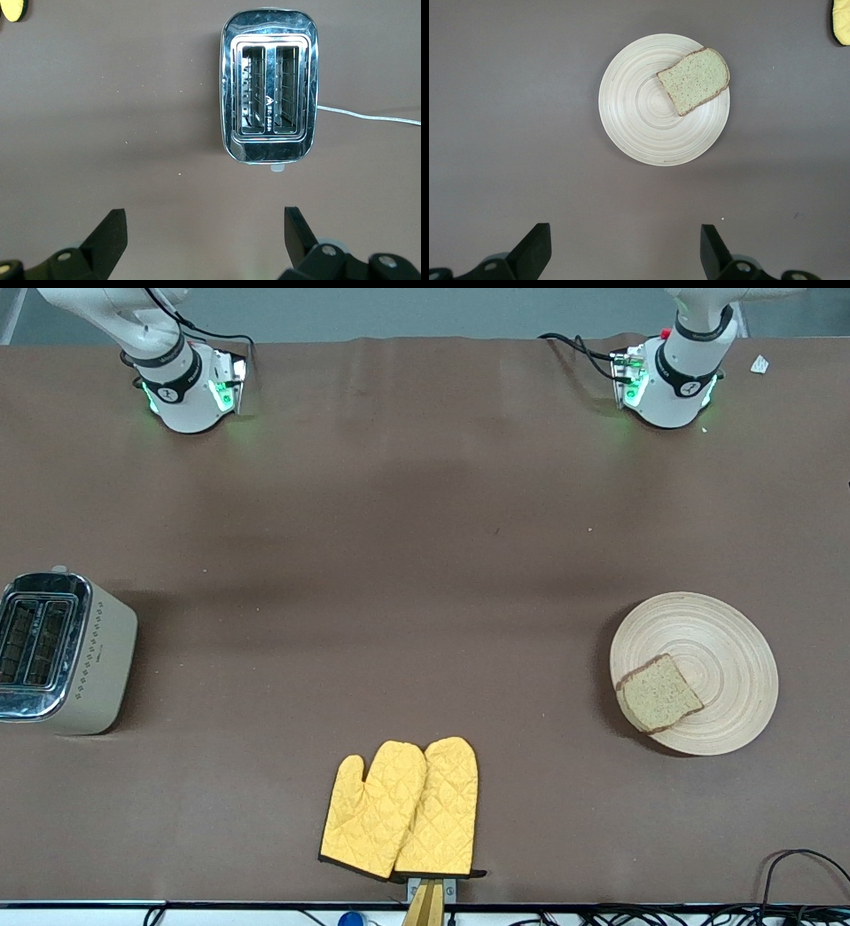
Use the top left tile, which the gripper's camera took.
Input: how far forward along the approach axis is the cream toaster at 270,86 relative to the finger tips
Output: 10.4 in.
Input: If the gripper were to line up with the cream toaster at 270,86, would it shift left or right?
Output: Right.
